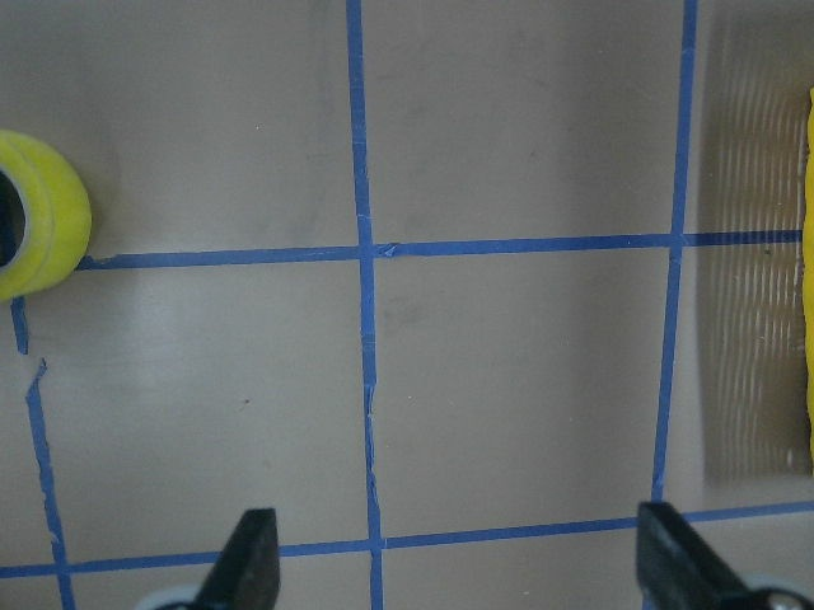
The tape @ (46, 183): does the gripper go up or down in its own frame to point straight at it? up
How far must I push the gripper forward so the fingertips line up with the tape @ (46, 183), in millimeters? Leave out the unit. 220
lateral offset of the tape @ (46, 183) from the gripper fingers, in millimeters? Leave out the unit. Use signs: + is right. -239
